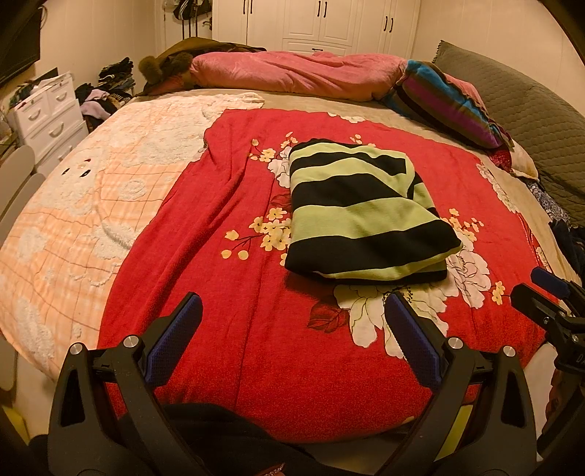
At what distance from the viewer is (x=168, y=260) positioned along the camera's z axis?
0.23 m

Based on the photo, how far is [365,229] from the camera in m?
0.24

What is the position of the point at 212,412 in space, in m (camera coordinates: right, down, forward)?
(-0.069, 0.154, 0.140)

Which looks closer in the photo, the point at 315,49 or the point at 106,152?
the point at 106,152

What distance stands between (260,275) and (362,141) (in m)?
0.42

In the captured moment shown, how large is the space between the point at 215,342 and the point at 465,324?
0.30 metres

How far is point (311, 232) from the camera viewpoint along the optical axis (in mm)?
235

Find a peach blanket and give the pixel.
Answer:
(73, 220)

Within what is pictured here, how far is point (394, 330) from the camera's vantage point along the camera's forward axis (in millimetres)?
97

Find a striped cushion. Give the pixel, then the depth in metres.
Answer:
(446, 103), 0.594 metres

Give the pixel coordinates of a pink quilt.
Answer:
(293,73)

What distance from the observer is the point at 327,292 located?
24.3cm

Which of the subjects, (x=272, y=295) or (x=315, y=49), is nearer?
(x=272, y=295)

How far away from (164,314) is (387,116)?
0.89 metres

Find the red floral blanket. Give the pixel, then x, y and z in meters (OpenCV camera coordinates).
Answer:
(227,278), at (-0.071, 0.050, 0.237)

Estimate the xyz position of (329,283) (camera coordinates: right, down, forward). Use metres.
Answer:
(0.042, 0.058, 0.249)

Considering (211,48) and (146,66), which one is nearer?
(146,66)

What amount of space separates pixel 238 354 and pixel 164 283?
0.11 meters

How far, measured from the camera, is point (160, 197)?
32.7 cm

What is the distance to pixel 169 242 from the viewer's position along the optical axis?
0.25 metres

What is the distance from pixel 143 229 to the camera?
0.930 feet
